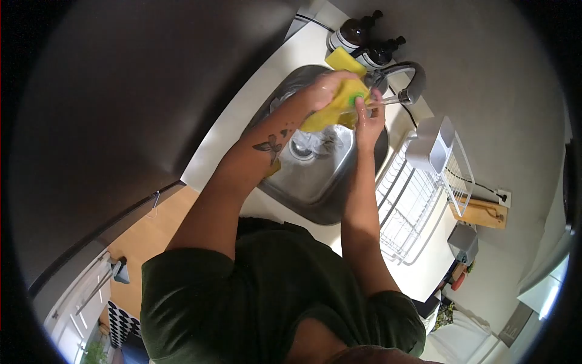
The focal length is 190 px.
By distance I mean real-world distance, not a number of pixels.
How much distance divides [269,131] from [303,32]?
0.35 meters

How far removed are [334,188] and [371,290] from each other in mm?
468

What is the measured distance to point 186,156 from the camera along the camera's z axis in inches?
15.12

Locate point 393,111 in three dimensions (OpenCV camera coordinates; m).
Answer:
(0.323, -0.243, 0.502)

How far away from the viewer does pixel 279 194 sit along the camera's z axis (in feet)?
2.07

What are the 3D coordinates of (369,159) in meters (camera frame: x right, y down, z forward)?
(0.162, -0.058, 0.371)

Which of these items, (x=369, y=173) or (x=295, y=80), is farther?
(x=295, y=80)

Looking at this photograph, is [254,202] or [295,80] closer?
[254,202]

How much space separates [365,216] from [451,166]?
2.059 ft

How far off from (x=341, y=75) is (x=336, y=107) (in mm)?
85

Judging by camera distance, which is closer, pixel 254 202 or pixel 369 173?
pixel 369 173

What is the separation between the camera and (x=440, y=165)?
0.35 meters

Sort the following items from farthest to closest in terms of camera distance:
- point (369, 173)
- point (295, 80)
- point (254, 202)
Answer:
point (295, 80), point (254, 202), point (369, 173)

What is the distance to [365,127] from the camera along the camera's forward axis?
346 mm

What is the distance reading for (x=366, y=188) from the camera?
14.67 inches

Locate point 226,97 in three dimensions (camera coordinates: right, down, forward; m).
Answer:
(-0.153, -0.206, 0.378)

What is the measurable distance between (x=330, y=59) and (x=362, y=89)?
6.43 inches

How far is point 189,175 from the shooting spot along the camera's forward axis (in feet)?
1.32

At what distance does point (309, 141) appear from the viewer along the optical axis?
25.25 inches

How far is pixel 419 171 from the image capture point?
56.0cm

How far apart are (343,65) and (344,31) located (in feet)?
0.31

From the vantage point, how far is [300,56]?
0.40 metres

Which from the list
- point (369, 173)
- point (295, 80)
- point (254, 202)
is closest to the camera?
point (369, 173)
